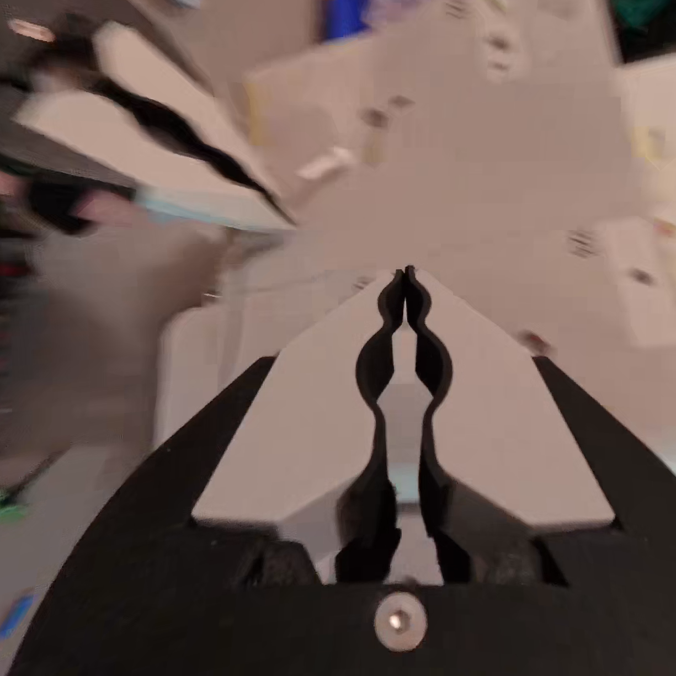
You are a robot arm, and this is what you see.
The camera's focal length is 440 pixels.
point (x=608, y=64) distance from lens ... 16 cm
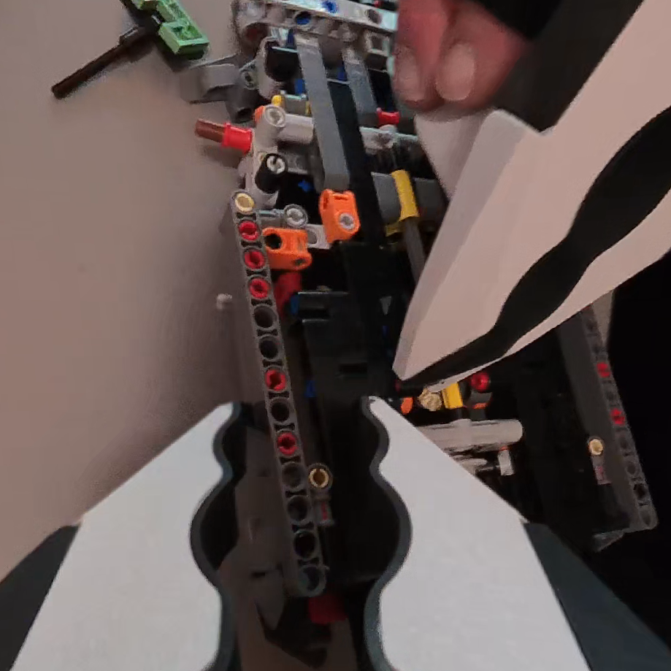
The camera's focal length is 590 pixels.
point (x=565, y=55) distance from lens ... 11 cm
